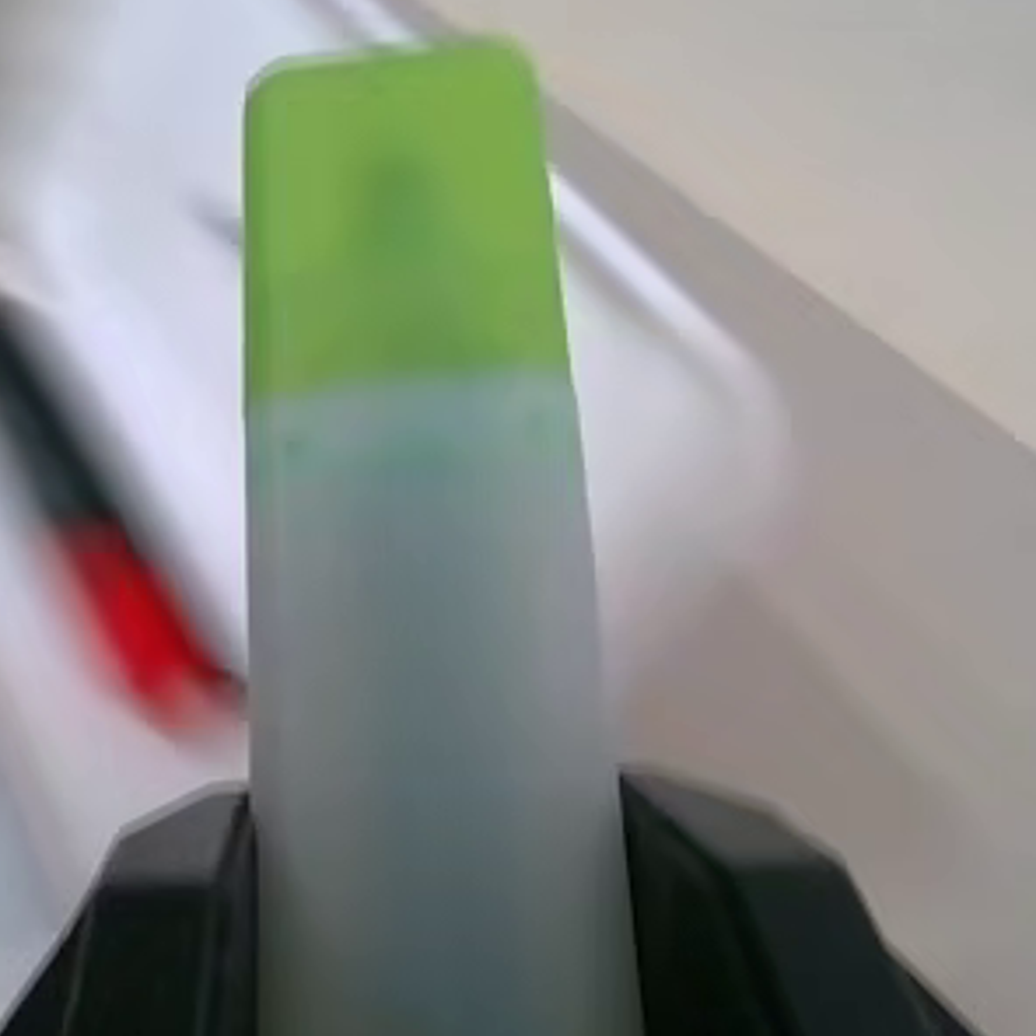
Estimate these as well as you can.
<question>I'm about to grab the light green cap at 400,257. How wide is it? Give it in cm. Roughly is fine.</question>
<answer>2 centimetres</answer>
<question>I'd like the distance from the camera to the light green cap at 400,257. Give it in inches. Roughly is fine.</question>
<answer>4 inches</answer>
